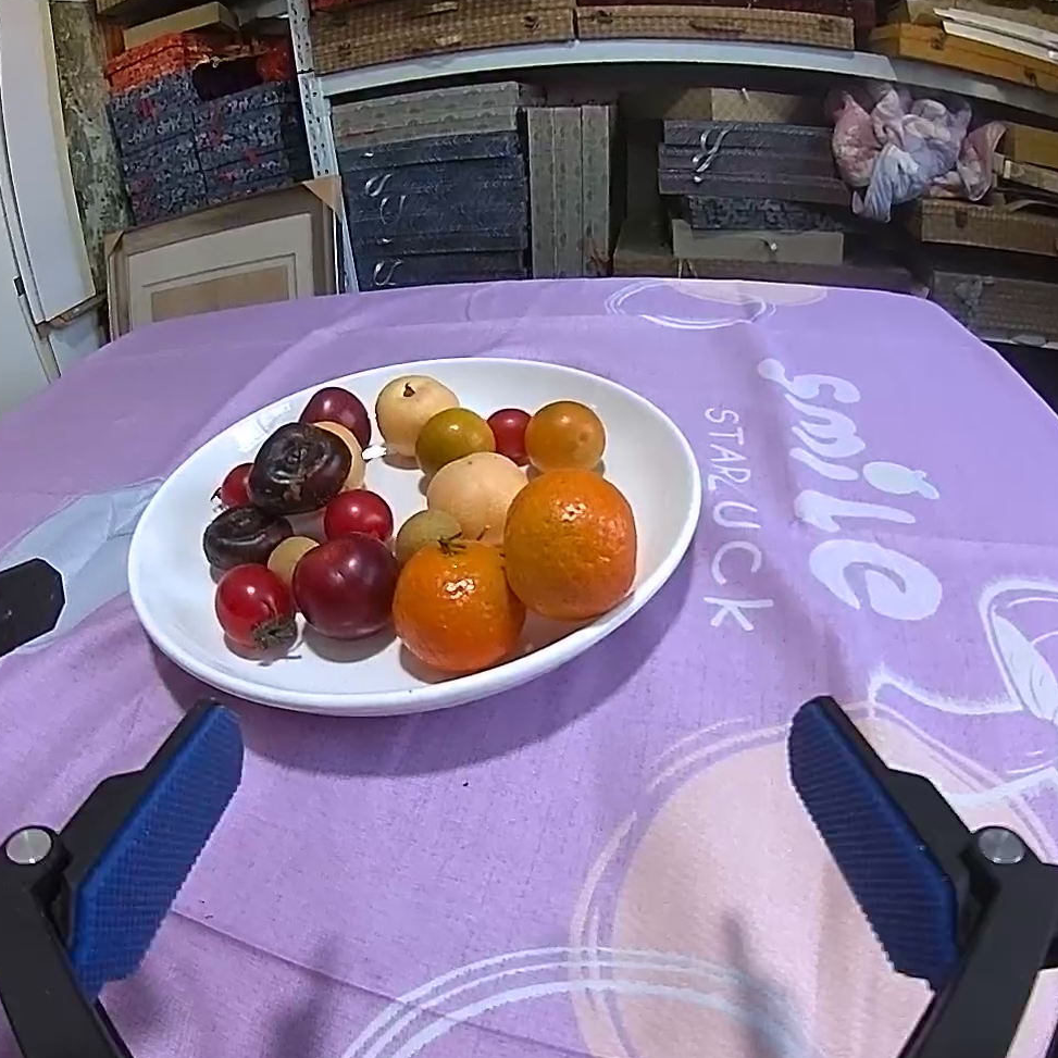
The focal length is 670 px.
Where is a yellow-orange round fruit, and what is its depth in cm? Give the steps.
Location: (569, 522)
Edge pixels: (570, 470), (570, 620)
Apparent size = 620 − 470 = 150 px
Real size ≈ 4.7 cm
Depth = focal length × real size ÷ apparent size = 670 × 4.7 ÷ 150 = 21.0 cm
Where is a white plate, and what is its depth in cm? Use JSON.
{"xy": [183, 606], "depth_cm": 25.8}
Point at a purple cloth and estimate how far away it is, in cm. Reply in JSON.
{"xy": [533, 948], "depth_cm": 15.8}
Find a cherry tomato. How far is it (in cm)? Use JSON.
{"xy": [254, 606], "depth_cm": 23.6}
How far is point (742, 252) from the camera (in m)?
1.185
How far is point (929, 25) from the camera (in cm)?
79.6
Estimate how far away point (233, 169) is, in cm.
132.3
